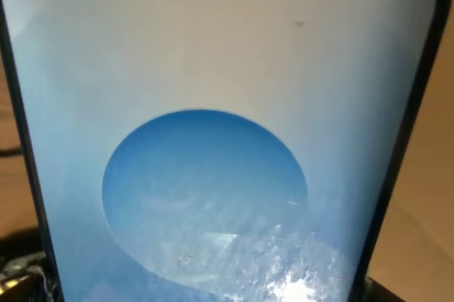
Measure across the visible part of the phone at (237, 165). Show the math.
Physical size ≈ 7.6 cm
Edges: (28, 165), (398, 165)
Size in the image = 398 - 28 = 370 px
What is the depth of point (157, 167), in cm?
7.3
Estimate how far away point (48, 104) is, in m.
0.069
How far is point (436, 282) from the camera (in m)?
0.773
